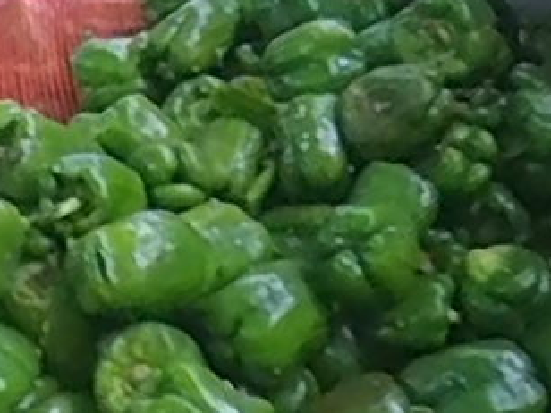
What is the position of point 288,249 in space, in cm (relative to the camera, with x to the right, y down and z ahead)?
(1.1, 3.1, 77.4)

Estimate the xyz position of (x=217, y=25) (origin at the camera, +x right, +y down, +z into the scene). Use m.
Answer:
(-0.048, -0.151, 0.871)

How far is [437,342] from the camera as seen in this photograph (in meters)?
0.712

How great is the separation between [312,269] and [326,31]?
215 millimetres

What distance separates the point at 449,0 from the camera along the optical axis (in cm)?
76.9

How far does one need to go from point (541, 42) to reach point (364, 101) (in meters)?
0.420

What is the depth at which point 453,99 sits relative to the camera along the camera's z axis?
2.580 feet

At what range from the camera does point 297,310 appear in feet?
2.252

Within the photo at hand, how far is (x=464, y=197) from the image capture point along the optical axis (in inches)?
30.11

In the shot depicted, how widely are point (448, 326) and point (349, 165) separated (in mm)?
147

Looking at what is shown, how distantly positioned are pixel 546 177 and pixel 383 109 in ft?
0.490

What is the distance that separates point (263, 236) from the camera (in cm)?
74.7

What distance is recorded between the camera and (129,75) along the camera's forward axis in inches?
34.72

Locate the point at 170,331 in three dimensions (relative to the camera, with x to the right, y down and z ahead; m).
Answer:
(-0.064, 0.077, 0.670)

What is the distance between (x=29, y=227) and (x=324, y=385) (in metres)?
0.224

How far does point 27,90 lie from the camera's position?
0.982m

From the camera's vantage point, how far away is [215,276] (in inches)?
27.77

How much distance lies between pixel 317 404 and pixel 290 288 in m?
0.081
